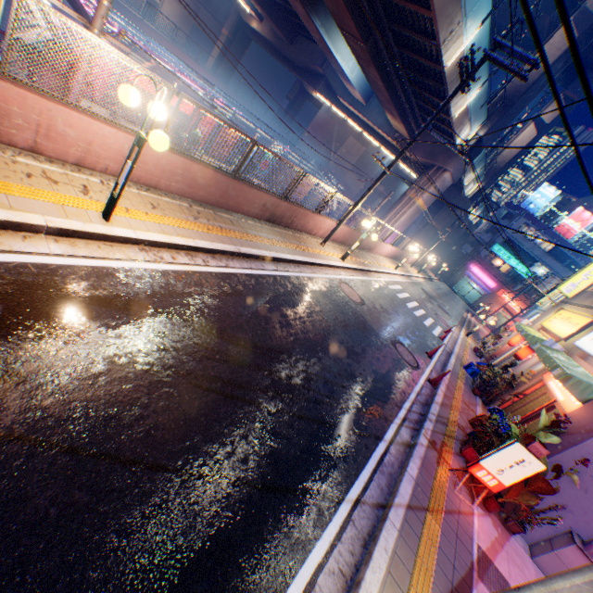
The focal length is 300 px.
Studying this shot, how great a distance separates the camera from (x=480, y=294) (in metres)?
50.3

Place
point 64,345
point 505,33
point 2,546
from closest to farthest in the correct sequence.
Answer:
point 2,546 → point 64,345 → point 505,33

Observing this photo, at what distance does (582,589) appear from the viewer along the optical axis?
309cm

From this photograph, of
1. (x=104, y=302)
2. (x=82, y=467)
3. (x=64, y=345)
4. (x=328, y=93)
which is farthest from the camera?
(x=328, y=93)

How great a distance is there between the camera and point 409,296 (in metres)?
20.4

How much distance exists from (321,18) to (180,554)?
2474cm

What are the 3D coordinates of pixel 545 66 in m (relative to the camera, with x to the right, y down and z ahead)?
(2.23, -2.07, 2.66)

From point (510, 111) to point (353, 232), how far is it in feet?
55.2

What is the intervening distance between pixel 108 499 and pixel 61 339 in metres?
1.91

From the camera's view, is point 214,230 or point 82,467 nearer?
point 82,467

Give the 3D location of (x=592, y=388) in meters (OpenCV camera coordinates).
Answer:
(7.32, 2.28, 7.33)

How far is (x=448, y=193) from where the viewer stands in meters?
35.3

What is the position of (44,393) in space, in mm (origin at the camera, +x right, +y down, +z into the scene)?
(-2618, 1004, 3074)

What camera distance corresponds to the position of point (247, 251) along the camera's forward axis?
8219 mm

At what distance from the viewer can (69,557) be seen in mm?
2404

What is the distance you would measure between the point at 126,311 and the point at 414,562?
18.5 ft

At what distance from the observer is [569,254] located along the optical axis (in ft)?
144

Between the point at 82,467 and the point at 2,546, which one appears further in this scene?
the point at 82,467

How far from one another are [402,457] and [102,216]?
7.63 metres

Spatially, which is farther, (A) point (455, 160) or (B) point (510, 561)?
(A) point (455, 160)

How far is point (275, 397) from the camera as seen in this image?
5.22 m

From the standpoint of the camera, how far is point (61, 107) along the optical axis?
197 inches

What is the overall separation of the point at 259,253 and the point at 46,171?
4.88 meters
